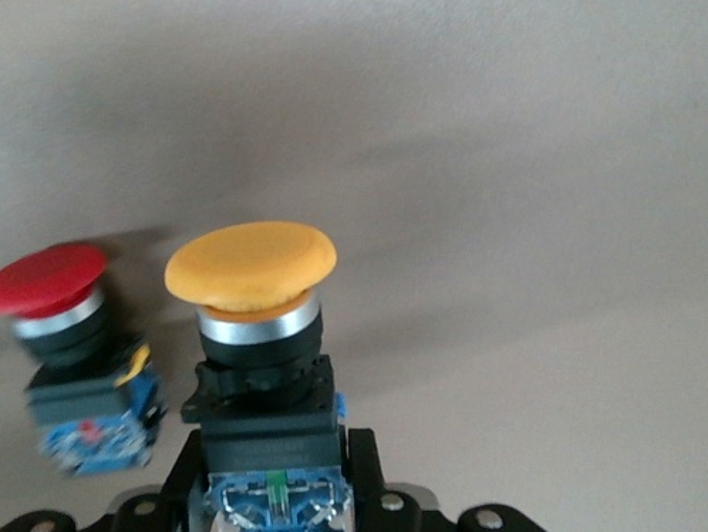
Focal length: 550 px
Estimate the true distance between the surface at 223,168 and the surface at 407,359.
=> 0.100 m
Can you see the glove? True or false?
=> false
